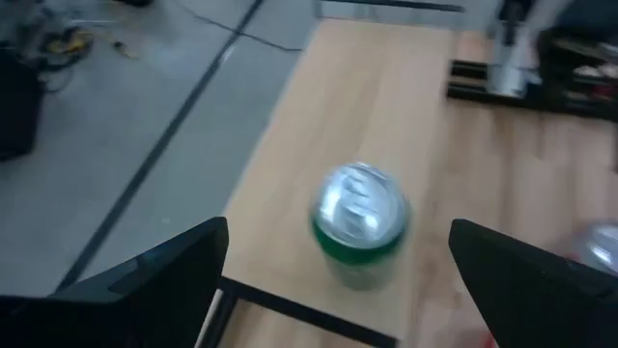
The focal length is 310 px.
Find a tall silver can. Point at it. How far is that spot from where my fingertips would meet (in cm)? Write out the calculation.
Where the fingertips would meet: at (340, 231), depth ≈ 11.0 cm
Tall silver can: at (361, 208), depth ≈ 18.4 cm
Ahead = object depth − fingertip depth = 18.4 − 11.0 = 7.4 cm
Right of the fingertips ≈ 1.9 cm
Down from the fingertips ≈ -0.1 cm
Distance = √(ahead² + right² + down²) = √(7.4² + 1.9² + (-0.1)²) = 7.6 cm
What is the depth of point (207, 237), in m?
0.088
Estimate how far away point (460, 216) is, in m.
0.444
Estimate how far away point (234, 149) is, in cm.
163.5
